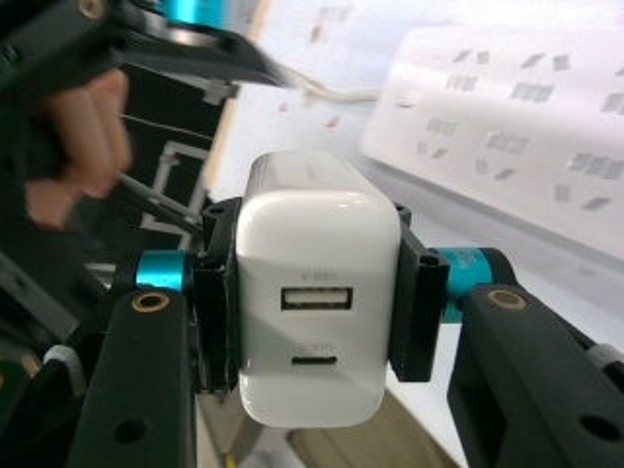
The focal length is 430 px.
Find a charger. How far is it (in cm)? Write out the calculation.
Position in the image: (320, 227)
Endpoints: (240, 289), (392, 289)
Apparent size = 392 - 240 = 152 px
Real size ~ 3.2 cm
Distance from the camera = focal length * real size / apparent size = 430 * 3.2 / 152 = 9.1 cm
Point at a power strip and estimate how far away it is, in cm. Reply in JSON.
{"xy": [523, 116], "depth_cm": 20.0}
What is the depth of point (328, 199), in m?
0.085
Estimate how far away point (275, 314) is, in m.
0.091
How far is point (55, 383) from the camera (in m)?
0.066
